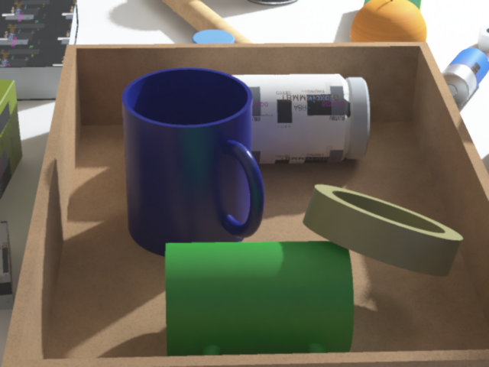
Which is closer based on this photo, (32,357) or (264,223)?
(32,357)

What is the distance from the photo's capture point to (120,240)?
791 millimetres

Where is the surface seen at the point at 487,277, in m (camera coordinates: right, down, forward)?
(0.159, 0.062, 0.715)

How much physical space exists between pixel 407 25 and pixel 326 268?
412 mm

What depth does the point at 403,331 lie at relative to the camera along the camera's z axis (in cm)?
70.9

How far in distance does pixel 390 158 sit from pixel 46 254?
1.066ft

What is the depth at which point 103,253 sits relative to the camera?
30.60 inches

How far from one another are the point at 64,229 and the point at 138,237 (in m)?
0.057

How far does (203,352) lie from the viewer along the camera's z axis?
2.139ft

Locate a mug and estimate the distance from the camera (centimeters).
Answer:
(190,160), 73.1 centimeters

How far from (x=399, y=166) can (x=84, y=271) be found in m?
0.278

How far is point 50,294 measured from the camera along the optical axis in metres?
0.713

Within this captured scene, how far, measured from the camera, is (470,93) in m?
0.971

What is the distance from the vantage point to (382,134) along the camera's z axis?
36.66 inches

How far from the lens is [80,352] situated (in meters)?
0.687

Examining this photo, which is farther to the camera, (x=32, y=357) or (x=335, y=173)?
(x=335, y=173)

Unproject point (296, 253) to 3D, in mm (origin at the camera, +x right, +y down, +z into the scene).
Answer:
(31, 42, 660)

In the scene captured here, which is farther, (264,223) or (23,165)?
(23,165)
